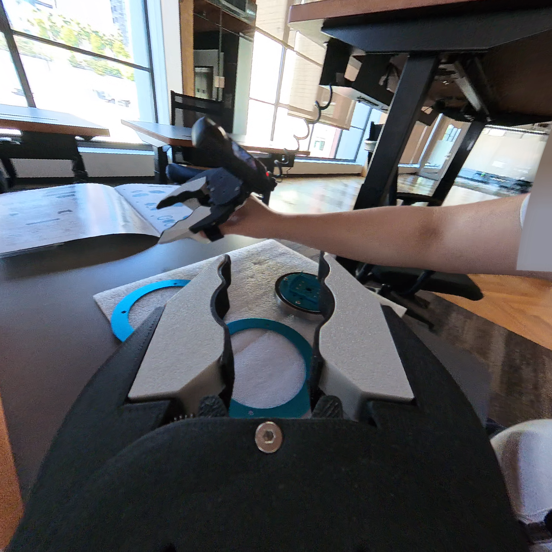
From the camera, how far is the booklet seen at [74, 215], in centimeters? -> 38.6 cm.
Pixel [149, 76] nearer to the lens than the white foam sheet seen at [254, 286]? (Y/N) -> N.
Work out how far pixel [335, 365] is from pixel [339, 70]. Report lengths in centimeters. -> 103.3 cm.
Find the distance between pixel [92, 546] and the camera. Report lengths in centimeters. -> 3.7 cm.
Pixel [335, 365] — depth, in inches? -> 2.7 in.
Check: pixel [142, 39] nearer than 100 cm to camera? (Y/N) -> N.
